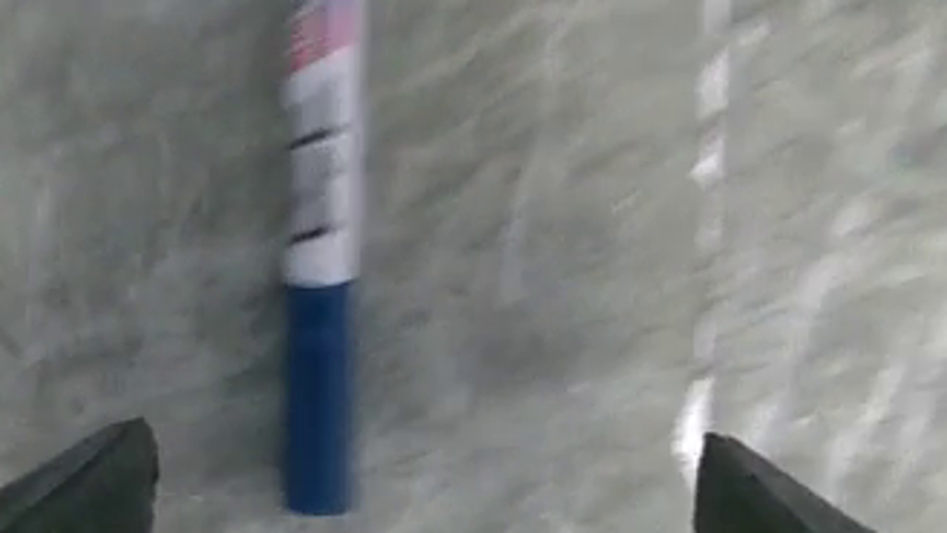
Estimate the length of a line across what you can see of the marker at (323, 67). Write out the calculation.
True size ≈ 1.1 cm
Opposite edges: (290, 67), (362, 67)
Size in the image = 362 - 290 = 72 px
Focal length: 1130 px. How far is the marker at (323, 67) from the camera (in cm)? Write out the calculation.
Depth = focal length × true size / size in the image = 1130 × 1.1 / 72 = 17.3 cm
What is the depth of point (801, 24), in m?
0.208
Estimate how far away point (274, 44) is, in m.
0.170
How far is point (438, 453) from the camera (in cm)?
20.4
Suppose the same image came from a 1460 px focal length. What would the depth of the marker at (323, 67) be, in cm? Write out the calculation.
Depth = focal length × true size / size in the image = 1460 × 1.1 / 72 = 22.3 cm
